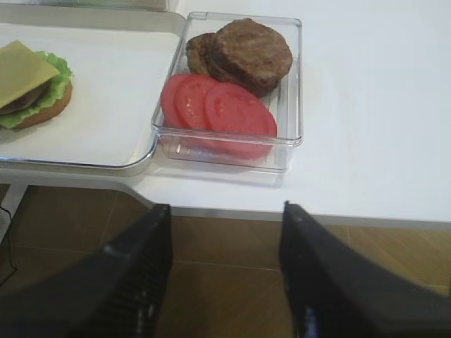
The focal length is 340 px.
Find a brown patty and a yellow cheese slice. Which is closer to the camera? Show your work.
Brown patty: pixel (198, 45), depth ≈ 38.9 cm
Yellow cheese slice: pixel (24, 70), depth ≈ 35.1 cm
Comparison: 35.1 < 38.9
Closer: yellow cheese slice
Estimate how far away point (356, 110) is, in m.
0.39
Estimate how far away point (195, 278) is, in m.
1.12
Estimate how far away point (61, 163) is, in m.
0.30
